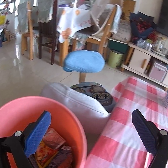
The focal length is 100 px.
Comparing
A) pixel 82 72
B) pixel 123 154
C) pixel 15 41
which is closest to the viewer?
pixel 123 154

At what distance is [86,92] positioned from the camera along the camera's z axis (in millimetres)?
626

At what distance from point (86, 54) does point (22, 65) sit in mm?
1199

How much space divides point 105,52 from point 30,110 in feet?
5.123

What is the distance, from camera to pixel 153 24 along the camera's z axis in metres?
1.050

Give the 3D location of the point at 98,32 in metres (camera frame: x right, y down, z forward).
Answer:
(0.161, -0.621, 1.142)

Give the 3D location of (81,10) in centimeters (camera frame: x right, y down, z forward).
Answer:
(-5.1, -86.4, 100.6)

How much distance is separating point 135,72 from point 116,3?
3.814 ft

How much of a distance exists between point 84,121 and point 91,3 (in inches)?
50.97

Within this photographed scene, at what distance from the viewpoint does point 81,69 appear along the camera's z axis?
1.967ft

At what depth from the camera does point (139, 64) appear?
1260mm

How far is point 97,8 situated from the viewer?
934mm

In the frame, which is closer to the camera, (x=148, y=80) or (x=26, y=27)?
(x=26, y=27)

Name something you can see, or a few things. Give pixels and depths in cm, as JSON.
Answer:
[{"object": "orange bin", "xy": [7, 114], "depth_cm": 18.7}, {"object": "grey cushion", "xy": [73, 100], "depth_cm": 30.2}]

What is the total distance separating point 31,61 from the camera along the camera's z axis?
143.5 cm

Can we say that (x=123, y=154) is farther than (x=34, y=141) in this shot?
Yes

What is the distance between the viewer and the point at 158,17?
999mm

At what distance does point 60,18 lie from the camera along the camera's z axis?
939 millimetres
